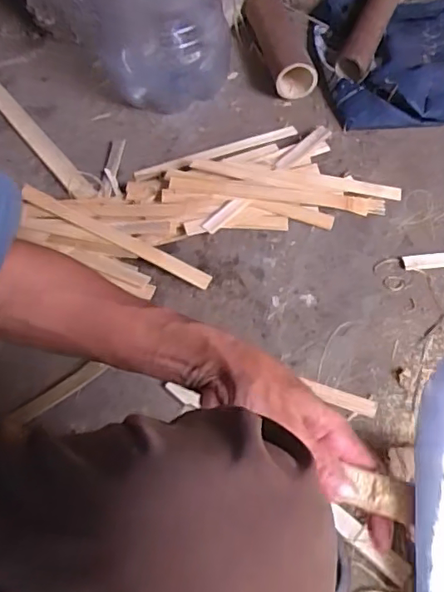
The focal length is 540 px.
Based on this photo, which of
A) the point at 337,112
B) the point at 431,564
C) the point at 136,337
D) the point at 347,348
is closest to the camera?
the point at 431,564

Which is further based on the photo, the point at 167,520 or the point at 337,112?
the point at 337,112

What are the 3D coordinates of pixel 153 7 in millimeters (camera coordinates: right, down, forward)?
(-124, -514, 921)

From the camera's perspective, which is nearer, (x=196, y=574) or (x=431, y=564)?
(x=196, y=574)

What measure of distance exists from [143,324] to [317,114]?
0.730 m

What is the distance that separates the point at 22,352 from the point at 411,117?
75.1 cm

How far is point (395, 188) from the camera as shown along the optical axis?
0.866 meters

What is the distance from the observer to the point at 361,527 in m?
0.628

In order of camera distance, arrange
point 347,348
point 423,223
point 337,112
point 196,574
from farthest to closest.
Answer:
1. point 337,112
2. point 423,223
3. point 347,348
4. point 196,574

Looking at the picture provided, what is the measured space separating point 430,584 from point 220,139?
82.6 cm

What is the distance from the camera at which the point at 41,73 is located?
44.49 inches

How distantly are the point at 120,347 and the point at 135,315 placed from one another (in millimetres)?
27

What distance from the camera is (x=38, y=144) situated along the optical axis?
102.4 cm

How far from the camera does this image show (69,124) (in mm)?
1067

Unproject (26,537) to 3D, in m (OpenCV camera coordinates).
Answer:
(-0.079, 0.097, 0.252)

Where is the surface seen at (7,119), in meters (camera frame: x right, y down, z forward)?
(-0.424, -0.354, 1.089)

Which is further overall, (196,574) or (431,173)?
(431,173)

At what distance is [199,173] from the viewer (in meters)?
0.917

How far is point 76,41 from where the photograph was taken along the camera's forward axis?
1151 mm

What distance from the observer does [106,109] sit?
3.465 ft

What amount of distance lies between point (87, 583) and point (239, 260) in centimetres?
64.9

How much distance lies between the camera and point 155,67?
42.70 inches

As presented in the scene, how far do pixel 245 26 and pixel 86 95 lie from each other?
0.383m
